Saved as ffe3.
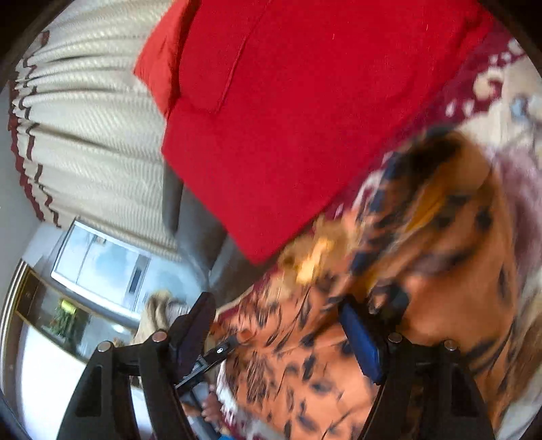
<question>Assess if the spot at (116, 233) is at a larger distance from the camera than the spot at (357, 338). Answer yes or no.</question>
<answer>yes</answer>
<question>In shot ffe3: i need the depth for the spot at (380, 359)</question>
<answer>It's 6.1cm away.</answer>
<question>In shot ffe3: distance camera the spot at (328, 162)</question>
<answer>Approximately 31.8cm.</answer>
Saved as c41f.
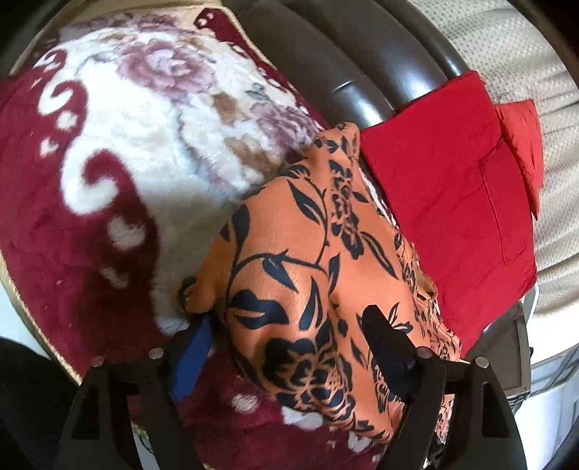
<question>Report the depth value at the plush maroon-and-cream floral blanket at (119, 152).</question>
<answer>Looks like 10.2cm.</answer>
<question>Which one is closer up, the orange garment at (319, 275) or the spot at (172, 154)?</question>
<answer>The orange garment at (319, 275), I think.</answer>
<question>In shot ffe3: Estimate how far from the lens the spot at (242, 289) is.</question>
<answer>About 72.1cm.</answer>
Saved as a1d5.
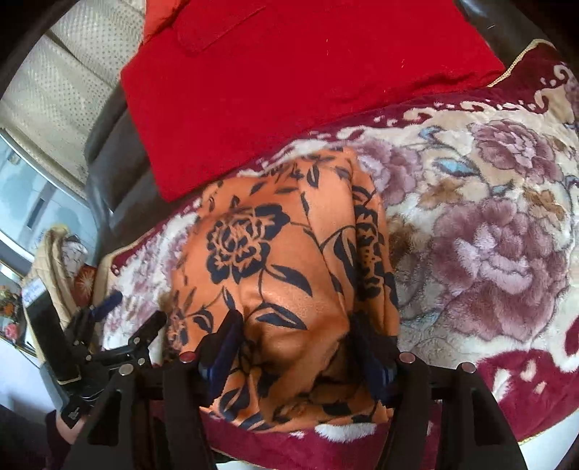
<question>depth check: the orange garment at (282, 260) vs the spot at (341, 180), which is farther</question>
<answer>Probably the spot at (341, 180).</answer>
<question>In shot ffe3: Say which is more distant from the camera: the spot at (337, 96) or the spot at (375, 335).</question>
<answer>the spot at (337, 96)</answer>
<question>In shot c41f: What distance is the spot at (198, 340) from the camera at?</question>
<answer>Depth: 8.5cm.</answer>
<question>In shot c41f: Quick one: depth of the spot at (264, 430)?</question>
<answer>10.8cm or so.</answer>
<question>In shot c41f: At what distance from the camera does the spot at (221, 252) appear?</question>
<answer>About 9.6cm from the camera.</answer>
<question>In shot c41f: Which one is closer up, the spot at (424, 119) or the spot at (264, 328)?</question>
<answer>The spot at (264, 328) is in front.</answer>
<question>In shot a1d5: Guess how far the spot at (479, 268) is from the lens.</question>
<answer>I'd say 12.9cm.</answer>
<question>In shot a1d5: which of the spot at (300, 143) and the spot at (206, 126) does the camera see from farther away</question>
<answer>That would be the spot at (206, 126).</answer>
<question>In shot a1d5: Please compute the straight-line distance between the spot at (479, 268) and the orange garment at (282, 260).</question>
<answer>~15.1cm</answer>
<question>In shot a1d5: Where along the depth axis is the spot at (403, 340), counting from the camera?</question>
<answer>That's 14.1cm.</answer>
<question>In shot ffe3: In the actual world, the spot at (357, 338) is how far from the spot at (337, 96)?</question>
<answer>Somewhere around 30.9cm.</answer>
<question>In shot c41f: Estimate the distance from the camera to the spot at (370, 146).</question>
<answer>About 39.6cm.</answer>
